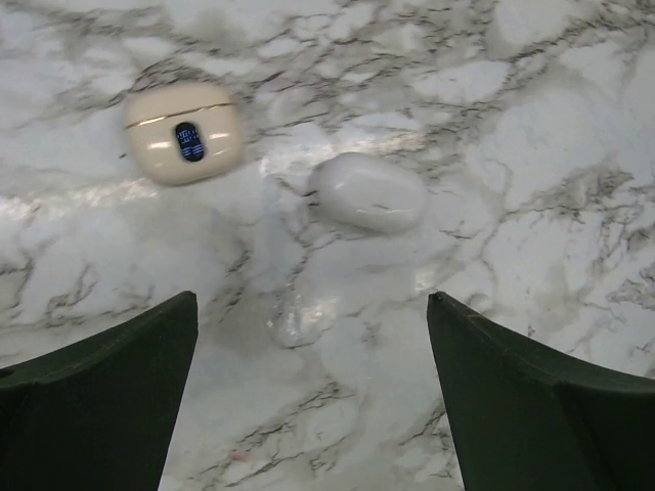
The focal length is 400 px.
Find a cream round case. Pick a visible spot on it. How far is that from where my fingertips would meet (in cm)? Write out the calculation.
Where the fingertips would meet: pixel (313, 300), depth ≈ 14.9 cm
Cream round case: pixel (182, 130), depth ≈ 18.6 cm
Ahead = object depth − fingertip depth = 18.6 − 14.9 = 3.7 cm
Right of the fingertips ≈ -6.3 cm
Down from the fingertips ≈ -7.5 cm
Distance = √(ahead² + right² + down²) = √(3.7² + (-6.3)² + (-7.5)²) = 10.5 cm
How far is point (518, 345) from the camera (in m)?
0.094
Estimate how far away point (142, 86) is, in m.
0.201
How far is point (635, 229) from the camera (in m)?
0.324
